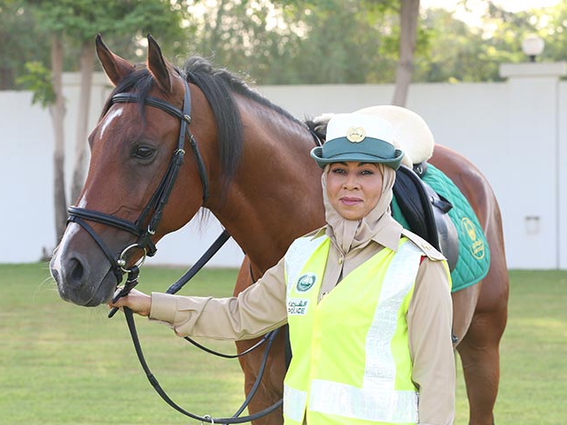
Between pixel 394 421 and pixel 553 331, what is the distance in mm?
6834

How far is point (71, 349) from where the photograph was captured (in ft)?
26.2

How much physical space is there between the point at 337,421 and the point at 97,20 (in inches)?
455

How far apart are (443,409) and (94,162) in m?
1.21

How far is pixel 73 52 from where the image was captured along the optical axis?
74.9 ft

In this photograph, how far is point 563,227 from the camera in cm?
1324

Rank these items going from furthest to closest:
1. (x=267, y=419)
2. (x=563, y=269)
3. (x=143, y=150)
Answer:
(x=563, y=269), (x=267, y=419), (x=143, y=150)

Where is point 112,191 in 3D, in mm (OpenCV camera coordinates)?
(-481, -59, 2671)

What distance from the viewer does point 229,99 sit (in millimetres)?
3008

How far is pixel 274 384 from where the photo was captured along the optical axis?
3.21 m

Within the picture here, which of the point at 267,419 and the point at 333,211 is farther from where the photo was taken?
the point at 267,419

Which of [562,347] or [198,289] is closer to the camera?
[562,347]

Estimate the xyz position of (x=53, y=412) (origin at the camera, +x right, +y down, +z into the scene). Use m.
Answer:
(-1.41, 1.22, 5.79)

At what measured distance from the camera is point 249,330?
104 inches

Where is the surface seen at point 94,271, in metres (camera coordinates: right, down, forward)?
(-0.51, 0.16, 2.57)

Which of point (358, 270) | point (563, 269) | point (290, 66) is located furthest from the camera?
point (290, 66)

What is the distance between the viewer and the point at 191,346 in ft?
27.5

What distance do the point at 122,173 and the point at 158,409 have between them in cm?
354

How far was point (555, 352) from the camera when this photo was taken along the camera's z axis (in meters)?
7.70

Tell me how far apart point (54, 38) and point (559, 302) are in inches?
319

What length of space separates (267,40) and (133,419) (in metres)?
19.7

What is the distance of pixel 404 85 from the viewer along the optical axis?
1300 centimetres

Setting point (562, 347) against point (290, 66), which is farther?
point (290, 66)
